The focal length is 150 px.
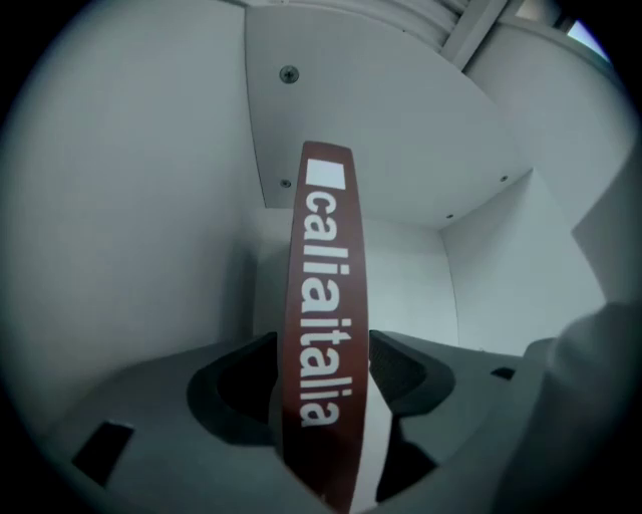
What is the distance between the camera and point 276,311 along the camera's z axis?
0.182 m

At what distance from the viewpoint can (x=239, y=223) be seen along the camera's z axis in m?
0.122

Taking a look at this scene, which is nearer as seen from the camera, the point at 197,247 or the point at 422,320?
the point at 197,247

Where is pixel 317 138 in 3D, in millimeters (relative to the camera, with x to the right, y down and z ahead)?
(-4, -113, 122)

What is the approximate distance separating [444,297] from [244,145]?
14.93 inches

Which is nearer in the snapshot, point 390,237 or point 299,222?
point 299,222

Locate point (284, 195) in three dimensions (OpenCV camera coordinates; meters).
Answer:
(-0.052, -0.086, 0.197)

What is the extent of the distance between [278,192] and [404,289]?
0.244 m

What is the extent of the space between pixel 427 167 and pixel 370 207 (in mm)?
99

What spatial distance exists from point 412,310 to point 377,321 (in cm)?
7.1

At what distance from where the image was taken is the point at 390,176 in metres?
0.166

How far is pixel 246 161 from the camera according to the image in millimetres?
116

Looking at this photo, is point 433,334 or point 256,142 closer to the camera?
point 256,142

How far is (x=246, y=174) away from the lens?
12.2cm

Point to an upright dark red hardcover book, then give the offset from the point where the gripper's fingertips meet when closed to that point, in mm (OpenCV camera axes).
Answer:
[325, 250], offset (-7, -56, -52)

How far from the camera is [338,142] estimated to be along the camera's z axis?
12.6 cm

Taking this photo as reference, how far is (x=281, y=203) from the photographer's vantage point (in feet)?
0.693

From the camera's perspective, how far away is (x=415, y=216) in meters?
0.245
